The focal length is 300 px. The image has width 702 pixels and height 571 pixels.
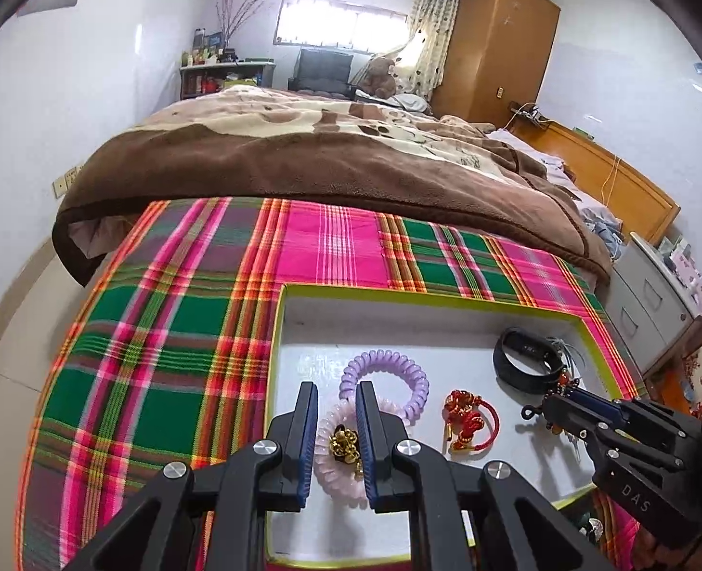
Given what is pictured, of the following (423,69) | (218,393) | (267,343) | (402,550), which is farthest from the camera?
(423,69)

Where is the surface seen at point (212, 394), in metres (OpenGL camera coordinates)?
(-0.078, -0.060, -0.146)

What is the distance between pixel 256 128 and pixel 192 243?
0.575m

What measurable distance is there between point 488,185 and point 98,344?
917 millimetres

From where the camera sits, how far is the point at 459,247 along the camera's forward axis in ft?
1.067

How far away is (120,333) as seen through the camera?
0.153 metres

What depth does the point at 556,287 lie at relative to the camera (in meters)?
0.322

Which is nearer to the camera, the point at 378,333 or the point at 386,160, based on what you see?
the point at 378,333

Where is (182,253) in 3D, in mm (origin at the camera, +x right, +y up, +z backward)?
(-143, 31, -224)

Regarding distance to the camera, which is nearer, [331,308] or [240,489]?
[240,489]

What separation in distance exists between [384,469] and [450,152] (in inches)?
43.04

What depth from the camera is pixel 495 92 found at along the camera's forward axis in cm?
166.0

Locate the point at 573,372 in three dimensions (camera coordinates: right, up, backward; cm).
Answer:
(20.3, -7.2, -20.4)

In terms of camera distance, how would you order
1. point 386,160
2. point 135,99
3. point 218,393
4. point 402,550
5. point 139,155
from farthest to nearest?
point 135,99 > point 386,160 > point 139,155 > point 218,393 > point 402,550

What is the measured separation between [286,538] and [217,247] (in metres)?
0.225

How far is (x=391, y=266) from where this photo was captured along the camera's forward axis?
0.880 feet

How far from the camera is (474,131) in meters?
1.334

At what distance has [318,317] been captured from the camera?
190 millimetres

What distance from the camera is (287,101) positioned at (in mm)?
1101

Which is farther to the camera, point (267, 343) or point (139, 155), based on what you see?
point (139, 155)

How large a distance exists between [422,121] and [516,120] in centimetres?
119.6

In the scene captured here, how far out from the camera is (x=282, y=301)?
0.173 m

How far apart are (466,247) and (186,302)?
0.295 meters
